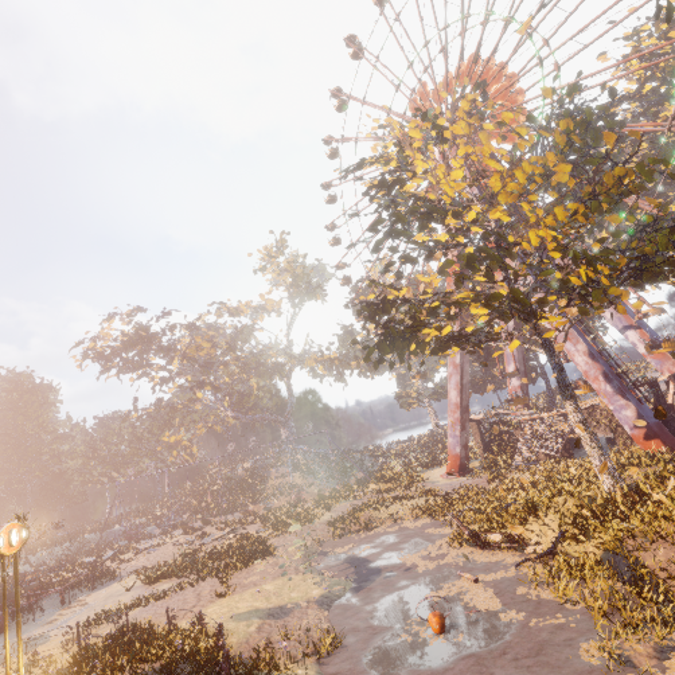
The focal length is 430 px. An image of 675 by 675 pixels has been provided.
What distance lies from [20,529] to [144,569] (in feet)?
67.9

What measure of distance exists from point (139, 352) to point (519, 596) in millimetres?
47437

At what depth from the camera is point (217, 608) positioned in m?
16.9

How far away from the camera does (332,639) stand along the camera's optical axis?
13048 mm

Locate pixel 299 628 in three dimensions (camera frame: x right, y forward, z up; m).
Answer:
(-1.28, 13.84, -9.08)

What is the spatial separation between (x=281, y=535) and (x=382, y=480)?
12.2 meters

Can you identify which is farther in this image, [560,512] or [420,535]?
[420,535]

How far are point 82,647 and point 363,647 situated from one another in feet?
34.5

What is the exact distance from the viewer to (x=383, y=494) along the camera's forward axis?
34.1 metres

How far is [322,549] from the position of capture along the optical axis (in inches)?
962

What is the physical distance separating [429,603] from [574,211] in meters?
13.9

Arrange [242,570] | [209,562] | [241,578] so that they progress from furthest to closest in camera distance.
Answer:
[209,562] → [242,570] → [241,578]

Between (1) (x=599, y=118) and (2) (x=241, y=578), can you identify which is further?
(2) (x=241, y=578)

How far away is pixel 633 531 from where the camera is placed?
13516 mm

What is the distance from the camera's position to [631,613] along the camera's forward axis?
11.2 m

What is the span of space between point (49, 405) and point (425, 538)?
7926 cm

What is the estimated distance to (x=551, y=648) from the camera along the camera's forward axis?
35.1 feet

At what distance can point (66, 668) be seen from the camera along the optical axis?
14.5m

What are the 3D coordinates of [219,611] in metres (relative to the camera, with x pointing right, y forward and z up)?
(-4.55, 16.52, -10.34)

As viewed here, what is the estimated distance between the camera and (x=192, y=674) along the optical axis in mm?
10569

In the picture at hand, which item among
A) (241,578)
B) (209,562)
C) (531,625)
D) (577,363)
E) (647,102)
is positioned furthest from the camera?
(647,102)

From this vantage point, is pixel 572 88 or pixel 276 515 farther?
pixel 276 515

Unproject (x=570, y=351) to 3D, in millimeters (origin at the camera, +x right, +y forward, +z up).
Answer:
(14018, 27315, -756)
